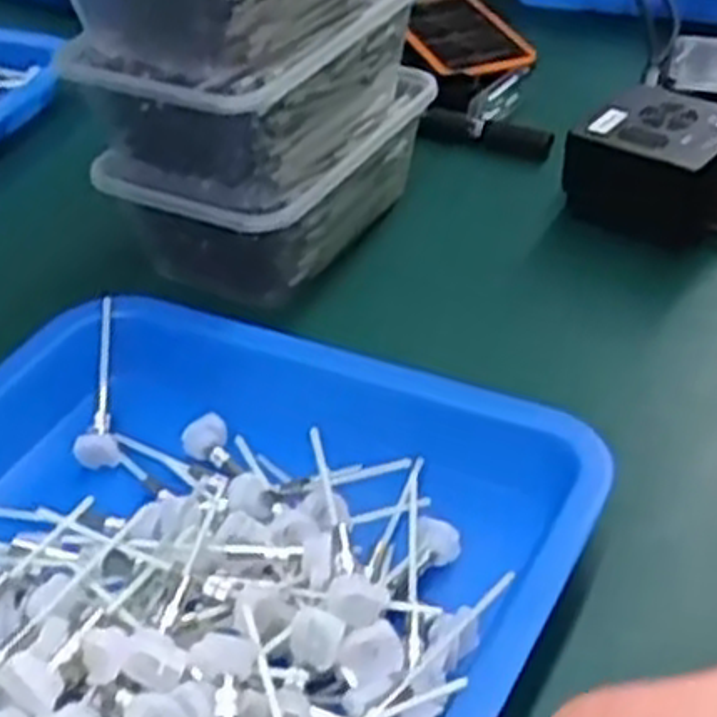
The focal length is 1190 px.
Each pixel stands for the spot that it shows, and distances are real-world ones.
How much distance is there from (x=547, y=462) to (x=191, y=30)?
23.5 cm

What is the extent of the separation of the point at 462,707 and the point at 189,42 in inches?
11.78

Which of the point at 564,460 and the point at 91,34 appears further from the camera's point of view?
the point at 91,34

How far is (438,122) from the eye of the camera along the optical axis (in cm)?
73.2

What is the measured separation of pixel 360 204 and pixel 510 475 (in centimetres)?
23.6

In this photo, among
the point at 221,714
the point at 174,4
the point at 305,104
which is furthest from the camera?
the point at 305,104

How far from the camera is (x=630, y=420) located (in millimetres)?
556

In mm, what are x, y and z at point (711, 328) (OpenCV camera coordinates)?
(176, -15, 590)

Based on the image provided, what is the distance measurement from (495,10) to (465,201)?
0.707ft

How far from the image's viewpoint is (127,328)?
1.766 feet

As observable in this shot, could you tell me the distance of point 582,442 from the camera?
0.453 m

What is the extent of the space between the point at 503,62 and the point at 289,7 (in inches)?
12.53

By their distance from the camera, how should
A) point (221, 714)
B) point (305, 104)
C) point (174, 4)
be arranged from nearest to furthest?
point (221, 714) < point (174, 4) < point (305, 104)

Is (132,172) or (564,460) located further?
(132,172)

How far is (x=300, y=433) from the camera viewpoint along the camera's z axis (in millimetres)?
507

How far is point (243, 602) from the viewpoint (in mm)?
357

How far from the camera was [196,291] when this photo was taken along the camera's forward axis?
0.617 meters

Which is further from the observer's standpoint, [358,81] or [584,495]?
[358,81]

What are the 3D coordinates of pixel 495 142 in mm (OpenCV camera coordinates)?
(84, -131, 729)

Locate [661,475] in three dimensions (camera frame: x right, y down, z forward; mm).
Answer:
(131, 51, 509)

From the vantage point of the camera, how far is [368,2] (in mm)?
602

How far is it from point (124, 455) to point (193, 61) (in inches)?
6.80

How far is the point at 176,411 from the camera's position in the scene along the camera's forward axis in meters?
0.528
